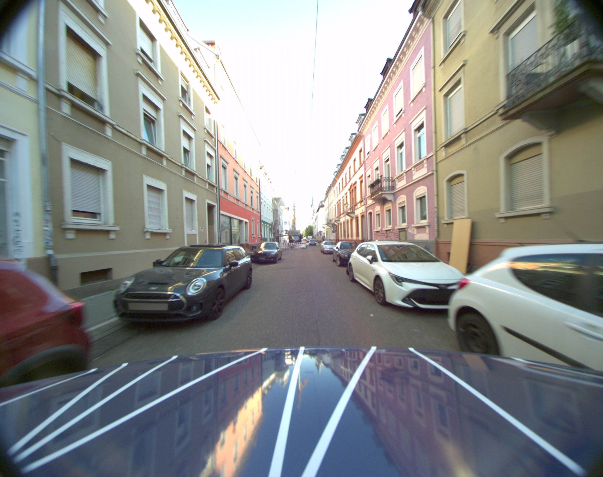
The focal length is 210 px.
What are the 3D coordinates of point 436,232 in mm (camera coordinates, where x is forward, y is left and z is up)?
(9656, -6103, 382)

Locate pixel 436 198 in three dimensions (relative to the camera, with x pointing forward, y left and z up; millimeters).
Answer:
(9432, -5949, 1905)

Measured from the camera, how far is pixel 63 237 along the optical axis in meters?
5.17

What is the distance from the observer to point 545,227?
17.4ft

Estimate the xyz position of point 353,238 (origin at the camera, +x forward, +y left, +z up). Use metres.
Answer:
(26.76, -6.35, 0.27)

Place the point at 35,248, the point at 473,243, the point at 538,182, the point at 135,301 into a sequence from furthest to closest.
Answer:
the point at 473,243
the point at 538,182
the point at 35,248
the point at 135,301

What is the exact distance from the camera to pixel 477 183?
24.0ft

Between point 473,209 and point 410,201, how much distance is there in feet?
14.7

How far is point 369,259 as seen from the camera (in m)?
6.11

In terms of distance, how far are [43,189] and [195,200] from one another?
6.89 m

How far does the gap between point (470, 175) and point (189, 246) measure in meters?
12.4

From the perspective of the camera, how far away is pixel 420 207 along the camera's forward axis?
445 inches

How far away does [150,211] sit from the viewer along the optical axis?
8375 mm

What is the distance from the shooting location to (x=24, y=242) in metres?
4.47

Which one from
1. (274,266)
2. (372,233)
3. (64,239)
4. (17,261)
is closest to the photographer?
(17,261)

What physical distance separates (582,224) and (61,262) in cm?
1194

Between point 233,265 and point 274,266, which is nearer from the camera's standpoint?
point 233,265

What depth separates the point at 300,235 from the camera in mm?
42940

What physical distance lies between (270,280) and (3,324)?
7517mm

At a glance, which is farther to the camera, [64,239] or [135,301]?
[64,239]

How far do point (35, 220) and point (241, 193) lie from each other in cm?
1602

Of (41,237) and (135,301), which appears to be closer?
(135,301)

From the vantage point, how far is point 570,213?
4777mm
